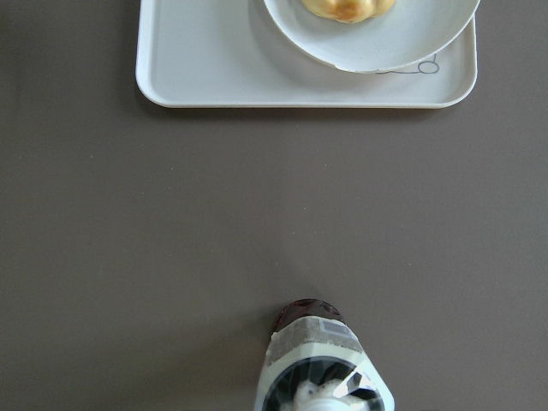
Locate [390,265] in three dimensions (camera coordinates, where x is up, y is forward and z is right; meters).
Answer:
(-0.054, 0.346, 0.100)

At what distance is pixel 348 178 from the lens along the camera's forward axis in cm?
35.7

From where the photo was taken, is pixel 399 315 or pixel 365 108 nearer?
pixel 399 315

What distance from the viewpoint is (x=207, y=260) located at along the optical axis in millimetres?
355

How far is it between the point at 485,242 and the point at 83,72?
1.328 ft

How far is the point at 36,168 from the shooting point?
14.72 inches

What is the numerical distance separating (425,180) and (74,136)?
32.7 centimetres

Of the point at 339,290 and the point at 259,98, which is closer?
the point at 339,290

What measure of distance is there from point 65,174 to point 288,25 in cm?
25.2

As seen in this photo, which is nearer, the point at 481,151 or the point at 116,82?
the point at 481,151

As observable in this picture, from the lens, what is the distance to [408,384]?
13.12 inches

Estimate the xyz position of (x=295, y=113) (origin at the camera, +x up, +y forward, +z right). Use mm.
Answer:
(84, 367, 19)

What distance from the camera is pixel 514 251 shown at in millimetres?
342

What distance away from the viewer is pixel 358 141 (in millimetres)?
361

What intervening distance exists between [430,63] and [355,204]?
0.485 ft

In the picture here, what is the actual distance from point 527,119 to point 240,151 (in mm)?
261

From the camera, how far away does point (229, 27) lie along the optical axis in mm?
380

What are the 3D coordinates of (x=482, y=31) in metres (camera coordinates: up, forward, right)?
(0.161, 0.367, 0.193)

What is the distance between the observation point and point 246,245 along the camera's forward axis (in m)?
0.355

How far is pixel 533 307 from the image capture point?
1.101 ft

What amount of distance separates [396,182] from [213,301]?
194 mm
